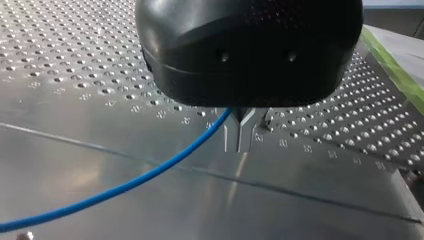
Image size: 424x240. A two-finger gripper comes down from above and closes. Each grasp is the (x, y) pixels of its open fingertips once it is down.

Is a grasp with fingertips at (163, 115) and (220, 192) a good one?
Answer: No

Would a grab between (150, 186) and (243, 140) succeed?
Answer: No

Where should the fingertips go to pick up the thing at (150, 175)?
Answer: [[129, 167], [233, 134]]

